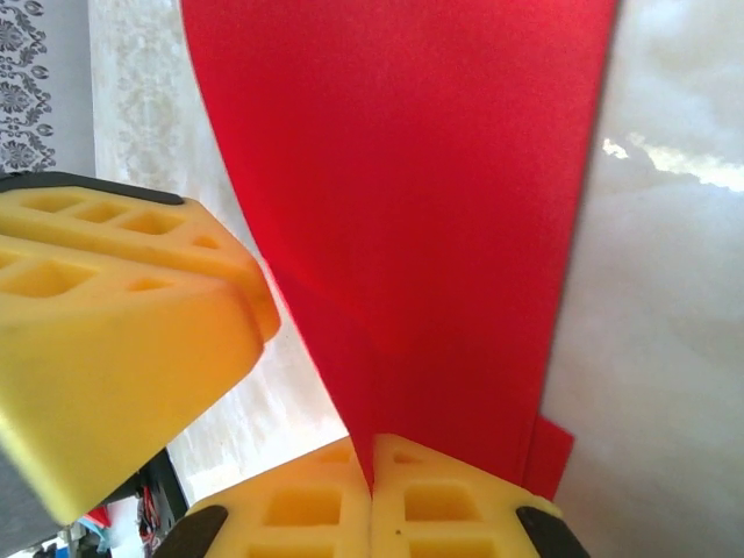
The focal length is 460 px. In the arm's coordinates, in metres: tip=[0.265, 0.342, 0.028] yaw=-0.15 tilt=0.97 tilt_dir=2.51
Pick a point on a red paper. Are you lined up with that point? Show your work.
Red paper: at (430, 174)
Going straight down, the gripper lands at: (419, 441)
Offset right in the image ≈ 0.005 m
Offset up in the image ≈ 0.057 m
Image right, in the arm's axes = (cos(yaw), sin(yaw)) = (cos(-0.15), sin(-0.15)) = (0.989, -0.149)
Image up, in the arm's axes = (-sin(yaw), cos(yaw)) = (0.149, 0.989)
Move = offset right · image right + offset up · image up = 0.005 · (0.989, -0.149) + 0.057 · (0.149, 0.989) = (0.013, 0.056) m
Target = tip + move = (0.265, 0.342) + (0.013, 0.056) = (0.278, 0.398) m
Distance to move = √(0.013² + 0.056²) = 0.057 m
Lined up (within 0.02 m)? 0.057 ≥ 0.02, so no
